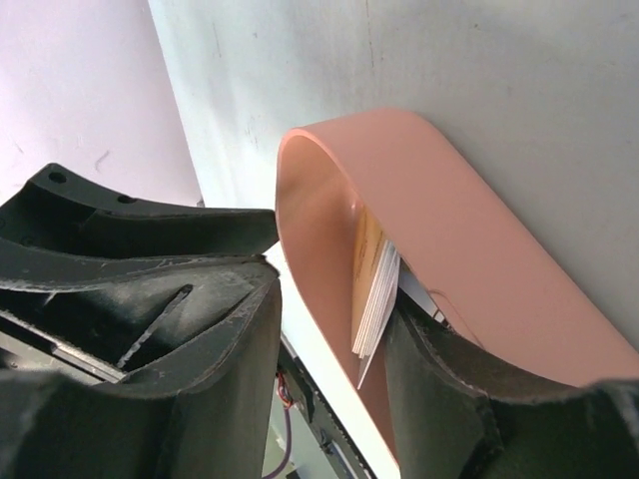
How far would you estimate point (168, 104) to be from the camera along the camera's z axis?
62.5 centimetres

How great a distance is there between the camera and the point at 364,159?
0.404ft

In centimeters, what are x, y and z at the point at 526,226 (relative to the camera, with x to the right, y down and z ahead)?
(6.1, -0.4, 12.4)

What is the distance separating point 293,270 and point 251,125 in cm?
16.3

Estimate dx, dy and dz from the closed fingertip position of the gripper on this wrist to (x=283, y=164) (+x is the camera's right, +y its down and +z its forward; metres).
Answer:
(-0.018, -0.046, 0.015)

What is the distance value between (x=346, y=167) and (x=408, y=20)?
0.057 m

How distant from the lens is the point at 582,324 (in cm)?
10.4

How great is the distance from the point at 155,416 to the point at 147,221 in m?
0.176

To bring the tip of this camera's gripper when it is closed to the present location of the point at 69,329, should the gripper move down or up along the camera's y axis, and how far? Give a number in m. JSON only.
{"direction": "down", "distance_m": 0.020}

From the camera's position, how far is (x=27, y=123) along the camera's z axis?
55.4 cm

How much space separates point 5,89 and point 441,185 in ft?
1.962

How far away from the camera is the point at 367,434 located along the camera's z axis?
34.8cm

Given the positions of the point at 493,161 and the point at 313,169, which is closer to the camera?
the point at 493,161

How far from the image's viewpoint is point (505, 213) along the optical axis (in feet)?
0.391

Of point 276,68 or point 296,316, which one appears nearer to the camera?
point 276,68

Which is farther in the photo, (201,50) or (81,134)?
(81,134)

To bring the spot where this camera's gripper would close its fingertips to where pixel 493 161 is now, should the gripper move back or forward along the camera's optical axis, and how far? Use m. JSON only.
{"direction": "back", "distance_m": 0.023}

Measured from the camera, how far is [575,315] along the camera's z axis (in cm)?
10.5

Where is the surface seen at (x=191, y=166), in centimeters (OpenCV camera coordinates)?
(-20.6, -11.8, 70.0)

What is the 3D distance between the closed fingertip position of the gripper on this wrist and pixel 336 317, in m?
0.054

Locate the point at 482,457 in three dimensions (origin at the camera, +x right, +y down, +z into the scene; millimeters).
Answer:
(21, 28, 55)

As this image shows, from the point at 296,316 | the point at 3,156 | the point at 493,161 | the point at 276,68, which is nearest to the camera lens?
the point at 493,161

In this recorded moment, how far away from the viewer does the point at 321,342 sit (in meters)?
0.371

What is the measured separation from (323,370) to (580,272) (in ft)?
1.040

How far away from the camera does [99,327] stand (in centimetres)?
18.6

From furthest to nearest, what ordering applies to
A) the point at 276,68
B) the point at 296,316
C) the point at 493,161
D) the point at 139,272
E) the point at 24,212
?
1. the point at 296,316
2. the point at 276,68
3. the point at 24,212
4. the point at 139,272
5. the point at 493,161

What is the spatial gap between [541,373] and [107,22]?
0.616m
